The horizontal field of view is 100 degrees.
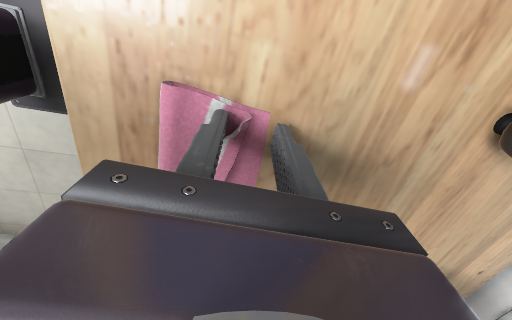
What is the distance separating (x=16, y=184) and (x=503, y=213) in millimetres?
1961

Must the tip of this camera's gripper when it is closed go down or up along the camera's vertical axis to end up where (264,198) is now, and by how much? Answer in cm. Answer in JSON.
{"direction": "down", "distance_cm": 3.9}

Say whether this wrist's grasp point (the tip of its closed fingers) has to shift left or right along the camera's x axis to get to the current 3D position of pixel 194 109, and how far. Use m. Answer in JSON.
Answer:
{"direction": "left", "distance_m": 0.046}

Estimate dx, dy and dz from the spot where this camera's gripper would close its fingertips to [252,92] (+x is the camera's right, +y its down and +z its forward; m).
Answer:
(0.002, -0.030, -0.007)

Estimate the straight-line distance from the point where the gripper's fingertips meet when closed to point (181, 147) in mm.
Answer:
63

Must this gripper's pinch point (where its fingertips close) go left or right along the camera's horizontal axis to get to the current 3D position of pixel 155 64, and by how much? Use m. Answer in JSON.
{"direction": "left", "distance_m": 0.070}

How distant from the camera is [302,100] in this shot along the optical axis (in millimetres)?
184

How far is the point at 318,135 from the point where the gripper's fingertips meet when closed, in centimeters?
6.6

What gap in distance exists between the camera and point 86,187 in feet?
0.193

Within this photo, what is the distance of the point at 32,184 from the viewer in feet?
4.099

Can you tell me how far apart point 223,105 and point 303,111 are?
0.070m

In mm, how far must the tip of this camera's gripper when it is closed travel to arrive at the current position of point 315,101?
61

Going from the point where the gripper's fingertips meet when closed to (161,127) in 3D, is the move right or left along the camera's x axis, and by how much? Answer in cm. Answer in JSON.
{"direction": "left", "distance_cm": 7.3}

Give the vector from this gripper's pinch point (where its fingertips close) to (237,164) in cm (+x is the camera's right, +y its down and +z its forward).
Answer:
(-1.3, 3.0, 2.7)

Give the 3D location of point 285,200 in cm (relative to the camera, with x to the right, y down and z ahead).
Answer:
(1.0, 1.4, 7.6)

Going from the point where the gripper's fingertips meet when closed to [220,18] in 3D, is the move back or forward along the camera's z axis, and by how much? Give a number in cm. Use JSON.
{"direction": "back", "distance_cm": 3.5}

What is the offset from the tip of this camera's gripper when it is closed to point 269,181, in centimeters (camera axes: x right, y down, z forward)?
(1.9, 4.8, 4.2)

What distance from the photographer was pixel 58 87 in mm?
772

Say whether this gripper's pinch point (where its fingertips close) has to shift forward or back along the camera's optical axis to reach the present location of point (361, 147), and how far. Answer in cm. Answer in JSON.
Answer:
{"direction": "forward", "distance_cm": 2.9}

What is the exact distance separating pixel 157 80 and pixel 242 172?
109 mm
